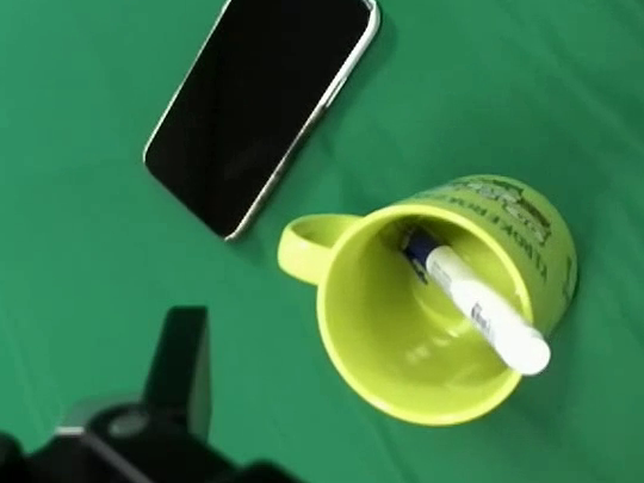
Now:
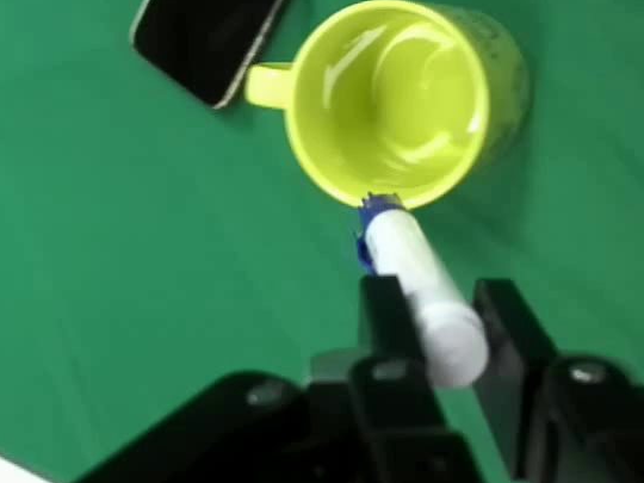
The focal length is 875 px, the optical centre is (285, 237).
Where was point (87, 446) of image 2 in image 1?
out of view
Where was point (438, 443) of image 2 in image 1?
on the gripper
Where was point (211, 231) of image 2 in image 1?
[214, 356]
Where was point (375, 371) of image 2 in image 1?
on the gripper
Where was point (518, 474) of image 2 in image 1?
on the gripper
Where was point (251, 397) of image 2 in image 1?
on the gripper
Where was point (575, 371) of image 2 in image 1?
on the gripper
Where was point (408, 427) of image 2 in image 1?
on the gripper
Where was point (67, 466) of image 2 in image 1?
out of view
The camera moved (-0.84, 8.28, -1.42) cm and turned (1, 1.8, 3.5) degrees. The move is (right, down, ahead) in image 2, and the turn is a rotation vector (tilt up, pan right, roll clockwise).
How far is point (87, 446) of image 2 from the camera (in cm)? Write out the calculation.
Match in image 1: out of view, so can't triangulate
Estimated depth ≈ 59.7 cm
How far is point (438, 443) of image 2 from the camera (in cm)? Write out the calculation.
Match in image 1: it moves with the camera, so can't triangulate
Estimated depth ≈ 10.3 cm
